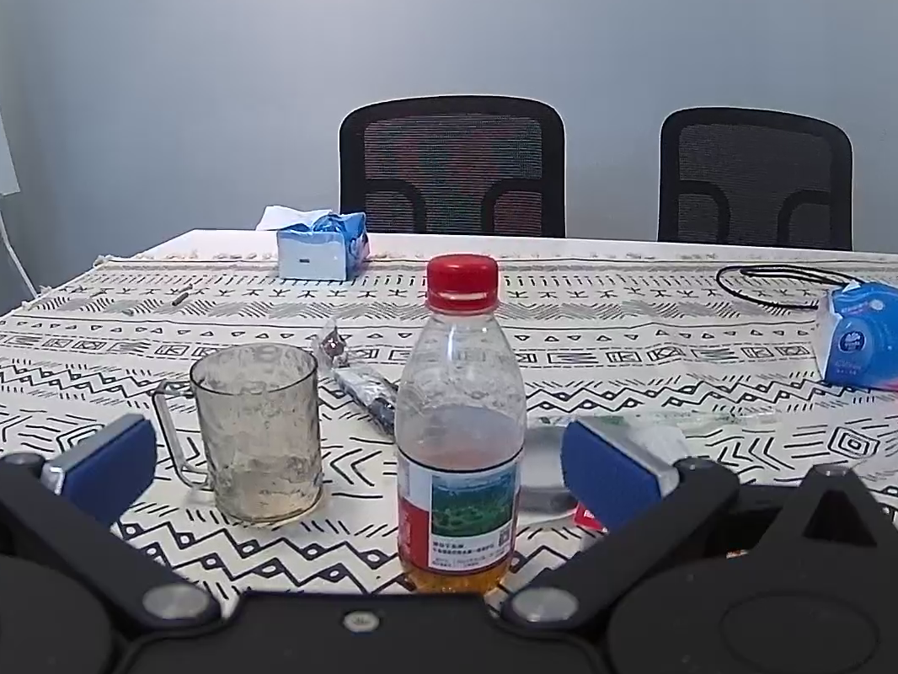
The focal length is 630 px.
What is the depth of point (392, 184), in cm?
131.7
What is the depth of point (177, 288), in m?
0.911
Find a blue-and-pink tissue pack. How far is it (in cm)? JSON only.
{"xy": [882, 335], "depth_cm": 44.0}
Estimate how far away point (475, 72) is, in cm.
188.1
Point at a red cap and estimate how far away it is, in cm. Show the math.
Pixel: (462, 282)
Endpoints: (425, 285), (499, 285)
Apparent size = 499 − 425 = 74 px
Physical size ≈ 3.3 cm
Distance from the camera = focal length × physical size / apparent size = 630 × 3.3 / 74 = 28.1 cm
